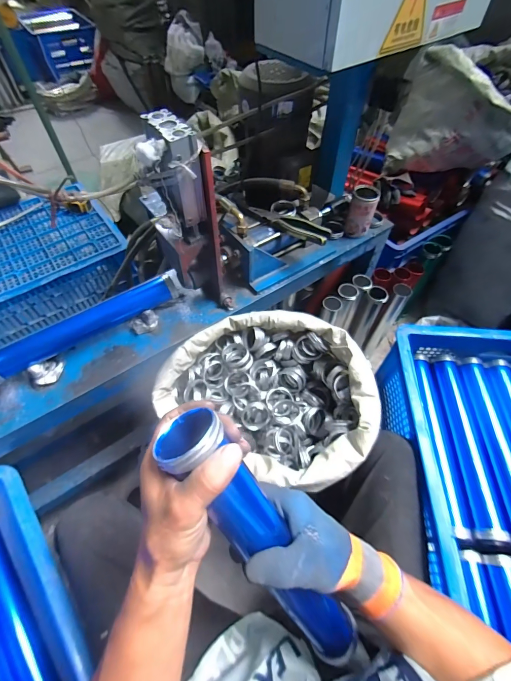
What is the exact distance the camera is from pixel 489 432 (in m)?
0.626

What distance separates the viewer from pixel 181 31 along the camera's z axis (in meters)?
1.562

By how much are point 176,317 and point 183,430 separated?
0.437 meters

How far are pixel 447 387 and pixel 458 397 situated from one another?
0.028 meters

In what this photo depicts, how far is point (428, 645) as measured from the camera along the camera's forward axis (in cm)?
30.1

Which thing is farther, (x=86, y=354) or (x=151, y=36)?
(x=151, y=36)

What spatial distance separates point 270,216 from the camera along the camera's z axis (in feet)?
2.333

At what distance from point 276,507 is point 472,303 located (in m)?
1.098

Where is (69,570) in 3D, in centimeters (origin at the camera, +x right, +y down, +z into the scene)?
(-27.4, 33.9, 45.8)

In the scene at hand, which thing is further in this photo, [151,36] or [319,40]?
[151,36]

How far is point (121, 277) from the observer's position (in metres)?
0.907

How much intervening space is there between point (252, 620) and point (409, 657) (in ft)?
0.798

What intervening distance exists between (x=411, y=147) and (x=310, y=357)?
691mm

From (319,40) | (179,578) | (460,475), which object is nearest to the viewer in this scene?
(179,578)

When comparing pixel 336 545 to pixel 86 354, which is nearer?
pixel 336 545

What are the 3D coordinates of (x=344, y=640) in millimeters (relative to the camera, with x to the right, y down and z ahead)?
(102, 343, 364)

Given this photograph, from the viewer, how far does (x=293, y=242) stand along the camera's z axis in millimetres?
731

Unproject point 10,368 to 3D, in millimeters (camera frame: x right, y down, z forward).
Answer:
(-422, 49, 531)

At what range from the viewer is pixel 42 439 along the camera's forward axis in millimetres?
851

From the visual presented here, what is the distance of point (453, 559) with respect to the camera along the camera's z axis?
456 millimetres

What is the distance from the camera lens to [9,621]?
1.898 feet

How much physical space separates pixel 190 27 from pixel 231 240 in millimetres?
1667

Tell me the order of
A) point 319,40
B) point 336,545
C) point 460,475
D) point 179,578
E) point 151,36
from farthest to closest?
1. point 151,36
2. point 460,475
3. point 319,40
4. point 336,545
5. point 179,578
